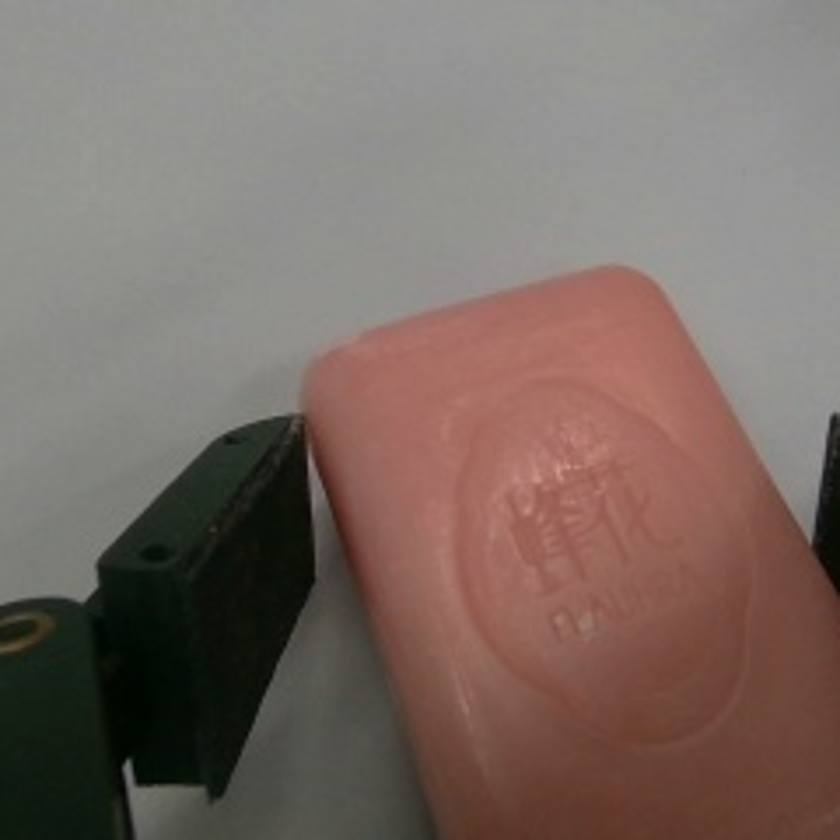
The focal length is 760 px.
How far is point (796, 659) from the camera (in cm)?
8.4
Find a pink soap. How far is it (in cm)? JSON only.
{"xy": [645, 694], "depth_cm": 8.1}
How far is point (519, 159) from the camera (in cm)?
14.9
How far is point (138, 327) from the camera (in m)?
0.127
